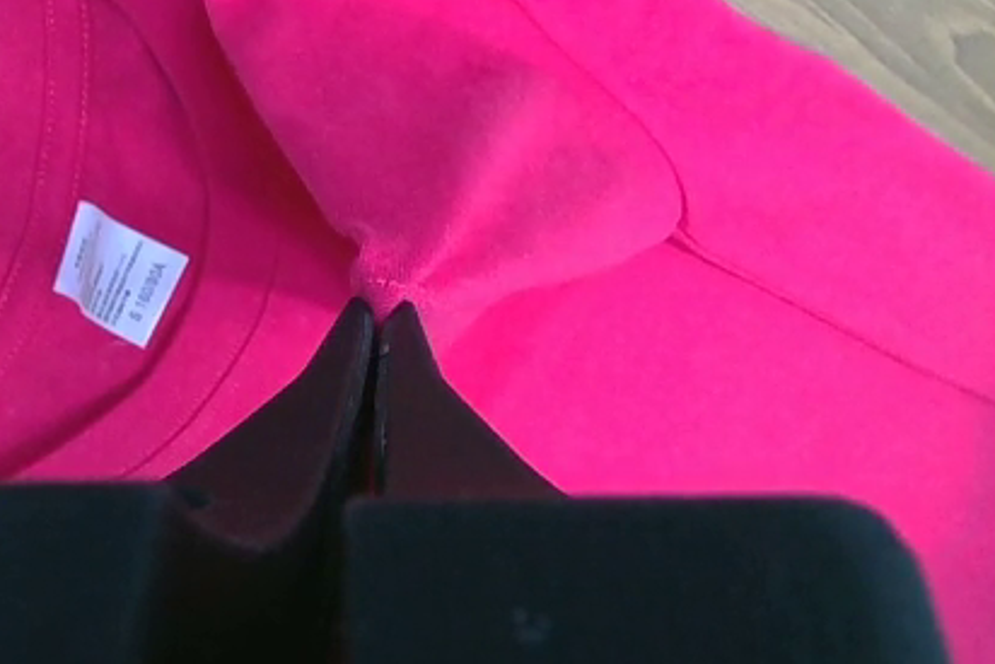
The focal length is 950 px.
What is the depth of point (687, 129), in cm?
34.2
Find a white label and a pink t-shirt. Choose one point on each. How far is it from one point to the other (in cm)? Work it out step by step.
White label: pixel (119, 274), depth: about 23.3 cm
Pink t-shirt: pixel (312, 56), depth: about 25.0 cm
Gap across the image: about 7.3 cm
Depth gap = 25.0 - 23.3 = 1.7 cm
Straight-line distance = sqrt(gap across the image^2 + depth gap^2) = sqrt(7.3^2 + 1.7^2) = 7.5 cm
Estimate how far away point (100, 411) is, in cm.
26.0
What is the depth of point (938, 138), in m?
0.419
